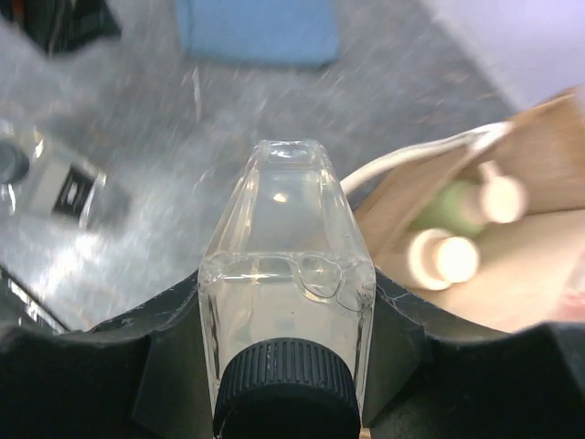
Prompt: I want to know how far the surface at (284, 34) is from the camera.
Response: Depth: 48.6 cm.

Prompt: Camera-to-surface at (114, 306) range?
Response: 43.3 cm, roughly.

Prompt: Can you tell how far the surface at (80, 195) is from the camera?
Response: Estimated at 37.5 cm.

Prompt: Camera-to-surface at (411, 290) range?
Response: Around 44.0 cm.

